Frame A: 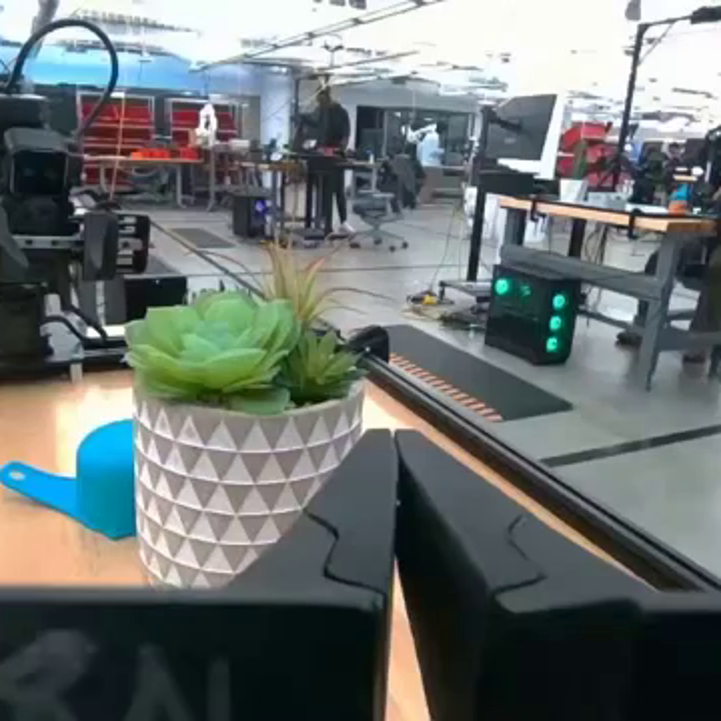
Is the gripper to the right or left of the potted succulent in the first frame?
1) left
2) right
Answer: 2)
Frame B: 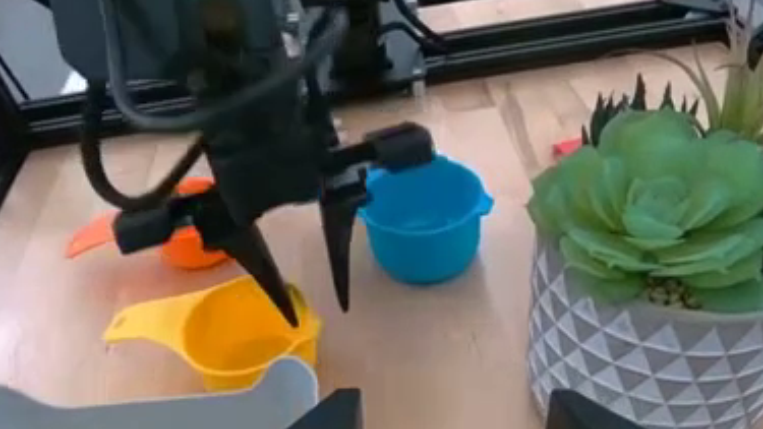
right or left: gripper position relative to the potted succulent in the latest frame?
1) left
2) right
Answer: 1)
